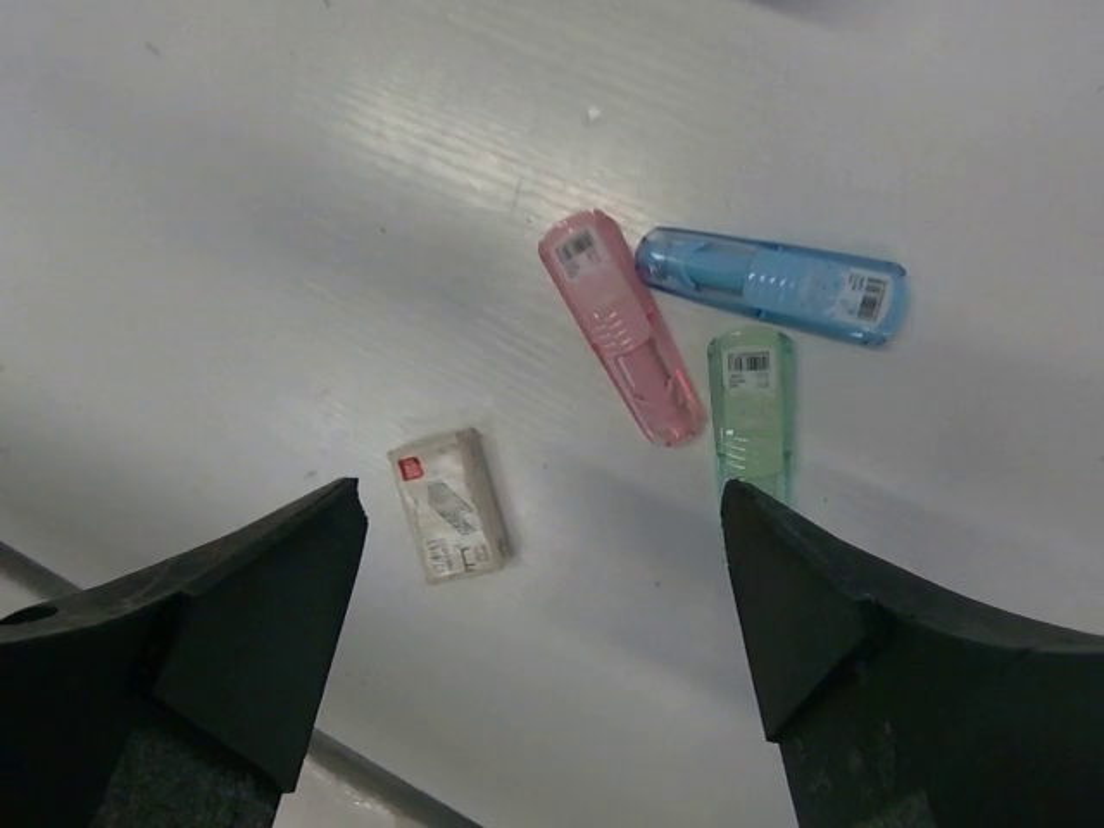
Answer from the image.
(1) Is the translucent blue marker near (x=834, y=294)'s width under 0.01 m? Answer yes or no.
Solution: no
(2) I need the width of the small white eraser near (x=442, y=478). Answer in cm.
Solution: 3.3 cm
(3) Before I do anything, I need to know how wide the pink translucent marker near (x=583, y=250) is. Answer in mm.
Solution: 25 mm
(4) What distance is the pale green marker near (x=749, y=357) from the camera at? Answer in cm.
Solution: 21.9 cm
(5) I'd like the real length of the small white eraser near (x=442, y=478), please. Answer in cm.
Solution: 5.3 cm
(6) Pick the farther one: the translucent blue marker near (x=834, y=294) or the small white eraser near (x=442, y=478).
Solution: the small white eraser
